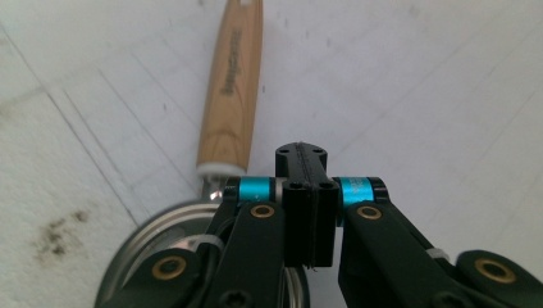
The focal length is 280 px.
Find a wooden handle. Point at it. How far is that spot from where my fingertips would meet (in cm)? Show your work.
Where the fingertips would meet: at (295, 172), depth ≈ 11.4 cm
Wooden handle: at (231, 102), depth ≈ 12.5 cm
Forward = object depth - fingertip depth = 12.5 - 11.4 = 1.1 cm
Right of the fingertips ≈ -2.8 cm
Down from the fingertips ≈ -3.1 cm
Total distance = √(forward² + right² + down²) = √(1.1² + (-2.8)² + (-3.1)²) = 4.3 cm
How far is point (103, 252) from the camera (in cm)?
11.0
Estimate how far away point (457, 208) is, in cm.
12.7
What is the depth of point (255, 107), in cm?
13.5
